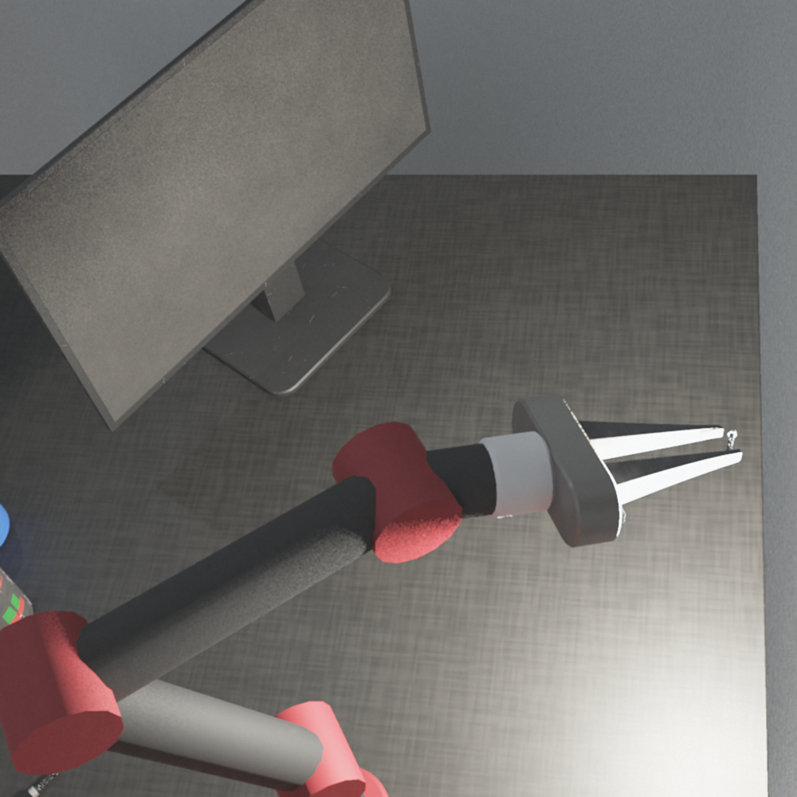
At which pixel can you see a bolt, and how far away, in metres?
[40, 785], 1.286 metres

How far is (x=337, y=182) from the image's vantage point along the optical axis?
5.017ft

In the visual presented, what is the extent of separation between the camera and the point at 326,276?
5.325 feet

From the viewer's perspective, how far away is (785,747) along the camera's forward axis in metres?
1.840

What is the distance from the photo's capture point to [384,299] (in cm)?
158.9

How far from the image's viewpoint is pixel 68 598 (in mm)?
1416

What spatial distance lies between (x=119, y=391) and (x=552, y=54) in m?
1.699

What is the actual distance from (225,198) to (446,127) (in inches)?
54.78

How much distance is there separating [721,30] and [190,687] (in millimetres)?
2025

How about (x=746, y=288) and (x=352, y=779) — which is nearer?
(x=352, y=779)

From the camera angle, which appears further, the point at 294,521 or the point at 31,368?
the point at 31,368

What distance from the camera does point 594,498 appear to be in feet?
2.928

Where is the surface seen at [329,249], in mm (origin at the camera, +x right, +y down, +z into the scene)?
(-91, -198, 1649)

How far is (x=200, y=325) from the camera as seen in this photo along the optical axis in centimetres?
145.8

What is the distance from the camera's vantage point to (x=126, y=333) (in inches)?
53.75

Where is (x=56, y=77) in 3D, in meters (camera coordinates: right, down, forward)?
(-0.822, -0.770, 2.986)

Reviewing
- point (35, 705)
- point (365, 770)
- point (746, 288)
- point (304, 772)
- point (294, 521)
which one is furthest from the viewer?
point (746, 288)

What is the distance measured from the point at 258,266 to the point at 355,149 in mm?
189
